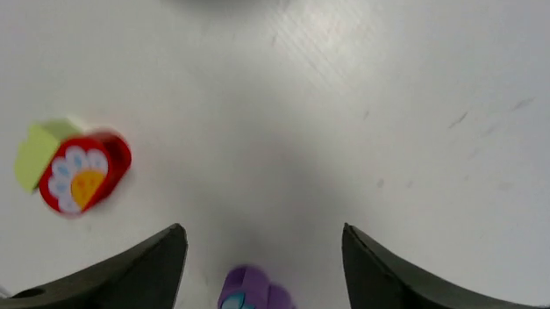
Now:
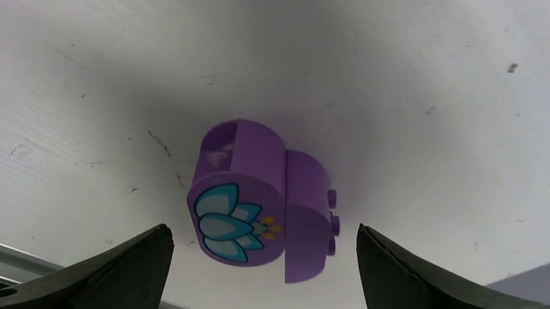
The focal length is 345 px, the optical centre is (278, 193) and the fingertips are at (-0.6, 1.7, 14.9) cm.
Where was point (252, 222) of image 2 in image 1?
out of view
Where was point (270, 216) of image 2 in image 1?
out of view
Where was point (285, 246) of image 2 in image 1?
out of view
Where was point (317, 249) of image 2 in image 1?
out of view
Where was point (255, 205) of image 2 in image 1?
[252, 306]
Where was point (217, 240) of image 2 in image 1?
out of view
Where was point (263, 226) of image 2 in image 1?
out of view
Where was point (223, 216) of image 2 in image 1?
out of view
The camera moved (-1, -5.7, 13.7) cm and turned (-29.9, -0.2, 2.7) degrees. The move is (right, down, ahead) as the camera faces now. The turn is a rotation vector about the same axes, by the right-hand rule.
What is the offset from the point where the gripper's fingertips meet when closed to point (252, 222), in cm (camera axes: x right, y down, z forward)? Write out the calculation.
Match in image 1: out of view, so can't triangulate
Estimated depth ≈ 13.5 cm
Right of the camera = (x - centre x) × depth / focal length = (252 - 278) × 13.5 / 345 = -1.0 cm
Down from the camera = (y - centre y) × depth / focal length = (222 - 193) × 13.5 / 345 = 1.1 cm
Offset = (right, down, depth) - fingertips = (-1.0, 1.1, 13.5) - (-0.6, 1.7, 14.9) = (-0.4, -0.6, -1.4) cm
If I closed now, would that point be between the fingertips? maybe
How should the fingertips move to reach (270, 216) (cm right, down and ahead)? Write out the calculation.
Match in image 1: out of view, so can't triangulate
Estimated depth ≈ 13.2 cm
Right of the camera = (x - centre x) × depth / focal length = (270 - 278) × 13.2 / 345 = -0.3 cm
Down from the camera = (y - centre y) × depth / focal length = (216 - 193) × 13.2 / 345 = 0.9 cm
Offset = (right, down, depth) - fingertips = (-0.3, 0.9, 13.2) - (-0.6, 1.7, 14.9) = (0.3, -0.8, -1.7) cm
If I closed now, would that point be between the fingertips? no
